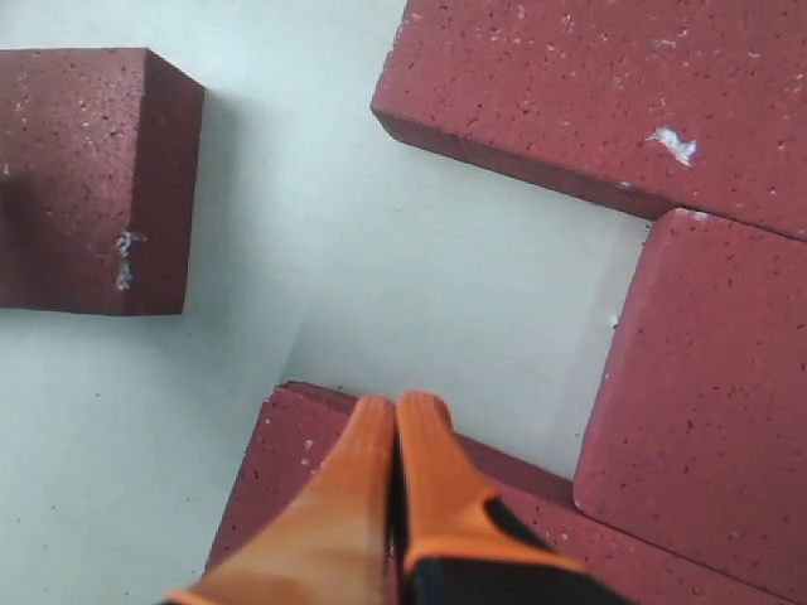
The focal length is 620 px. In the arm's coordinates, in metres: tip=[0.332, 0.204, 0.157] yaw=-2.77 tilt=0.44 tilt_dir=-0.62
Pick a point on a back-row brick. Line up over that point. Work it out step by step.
Back-row brick: at (271, 499)
Spot straight below the gripper: (484, 351)
Error right in the image ≈ -0.080 m
Error up in the image ≈ -0.059 m
Image right, in the arm's axes = (cos(yaw), sin(yaw)) = (cos(-2.77), sin(-2.77)) = (-0.932, -0.363)
Image up, in the arm's axes = (-sin(yaw), cos(yaw)) = (0.363, -0.932)
Move = error right * image right + error up * image up = -0.080 * (-0.932, -0.363) + (-0.059) * (0.363, -0.932) = (0.053, 0.084) m
Target = tip + move = (0.332, 0.204) + (0.053, 0.084) = (0.385, 0.288) m
Length of the move = sqrt(0.053^2 + 0.084^2) = 0.099 m
Lined up before the move (within 0.02 m)? 0.099 >= 0.02, so no
